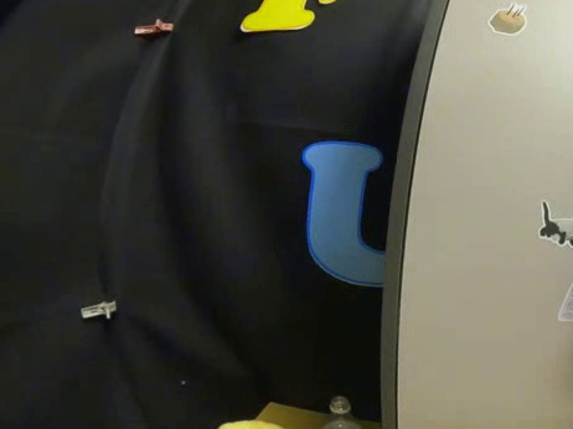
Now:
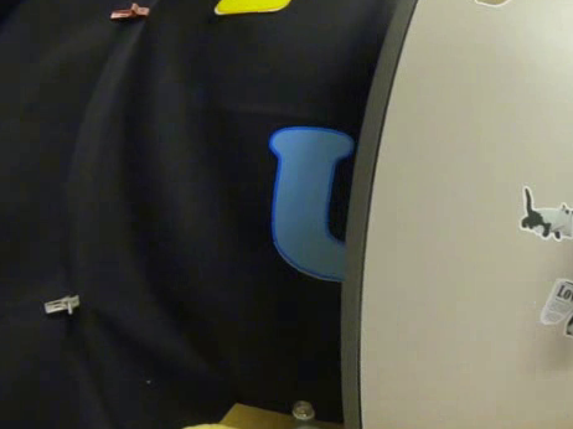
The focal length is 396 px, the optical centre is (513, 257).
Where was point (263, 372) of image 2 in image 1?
[301, 371]
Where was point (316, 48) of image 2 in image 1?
[343, 66]
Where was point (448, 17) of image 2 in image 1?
[469, 48]
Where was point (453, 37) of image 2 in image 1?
[474, 67]
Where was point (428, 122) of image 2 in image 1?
[456, 144]
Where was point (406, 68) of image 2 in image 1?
[434, 96]
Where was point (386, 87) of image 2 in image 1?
[417, 113]
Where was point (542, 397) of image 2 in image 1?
[561, 388]
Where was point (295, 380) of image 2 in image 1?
[329, 378]
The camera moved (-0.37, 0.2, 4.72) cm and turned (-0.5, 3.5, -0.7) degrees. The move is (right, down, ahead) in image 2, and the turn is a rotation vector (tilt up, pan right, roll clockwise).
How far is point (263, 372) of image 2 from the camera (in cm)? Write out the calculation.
Match in image 1: (301, 371)
Lens distortion: too large to triangulate
Estimated depth ~ 68.5 cm
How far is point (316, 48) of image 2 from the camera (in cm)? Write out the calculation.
Match in image 1: (343, 66)
Lens distortion: too large to triangulate
Estimated depth ~ 58.6 cm
